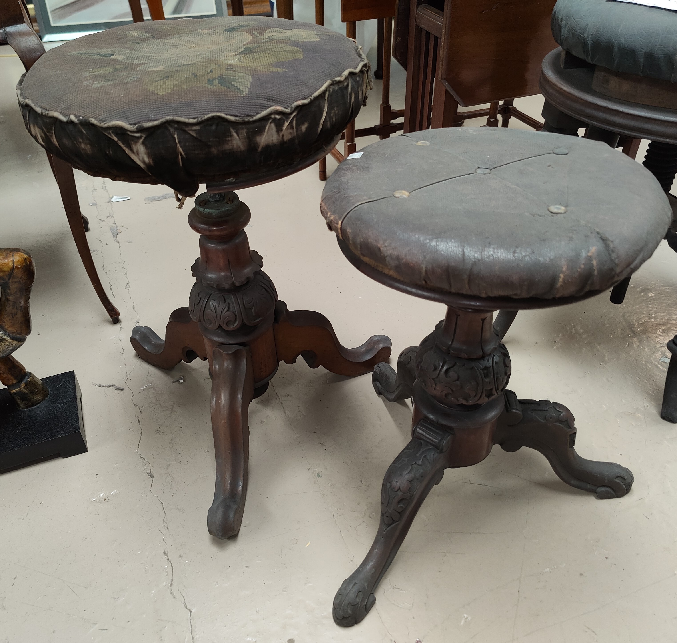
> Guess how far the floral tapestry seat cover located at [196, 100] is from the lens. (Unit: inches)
33 inches
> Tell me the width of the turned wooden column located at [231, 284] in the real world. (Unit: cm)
9 centimeters
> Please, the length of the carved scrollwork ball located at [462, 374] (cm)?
10 centimeters
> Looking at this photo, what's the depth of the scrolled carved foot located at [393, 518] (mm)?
972 millimeters
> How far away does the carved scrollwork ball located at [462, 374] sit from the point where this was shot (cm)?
94 centimeters
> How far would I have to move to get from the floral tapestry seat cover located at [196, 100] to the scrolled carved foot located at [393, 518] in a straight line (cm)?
47 centimeters
